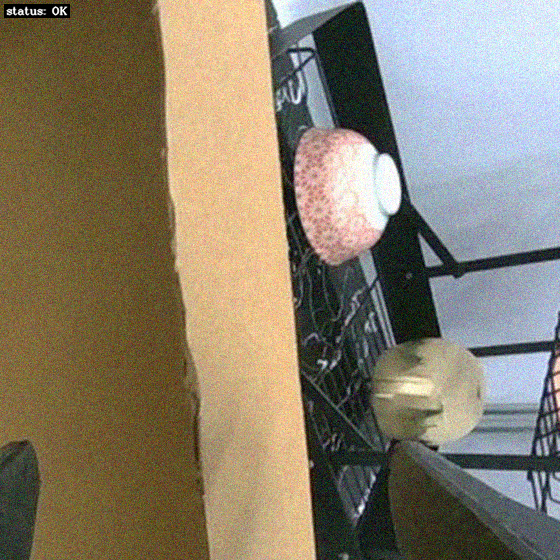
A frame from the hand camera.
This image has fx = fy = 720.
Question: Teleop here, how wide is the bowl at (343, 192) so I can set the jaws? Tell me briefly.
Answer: About 3.5 inches.

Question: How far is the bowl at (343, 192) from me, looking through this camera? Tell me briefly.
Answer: Approximately 22.2 inches.

